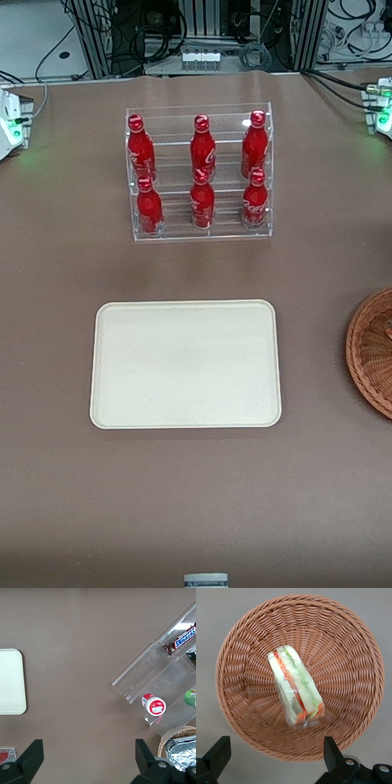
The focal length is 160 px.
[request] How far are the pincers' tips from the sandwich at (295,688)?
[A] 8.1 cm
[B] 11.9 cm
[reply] A
